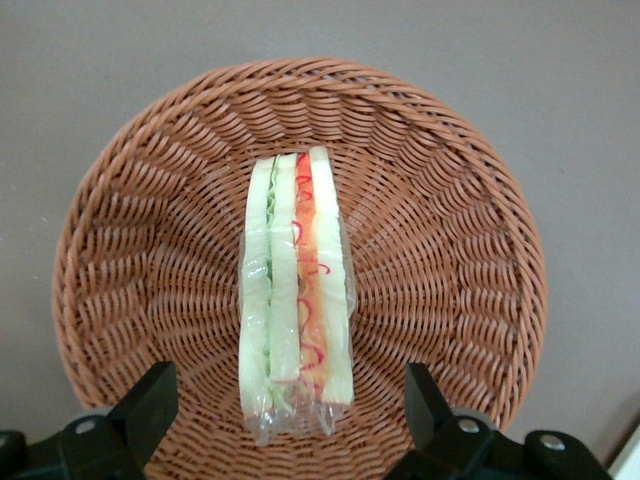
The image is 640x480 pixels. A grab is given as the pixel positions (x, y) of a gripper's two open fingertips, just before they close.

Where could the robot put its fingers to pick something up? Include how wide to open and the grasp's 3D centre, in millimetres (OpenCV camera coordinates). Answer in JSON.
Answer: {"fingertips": [[212, 329], [371, 386]], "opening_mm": 80, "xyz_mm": [-14, 53, 182]}

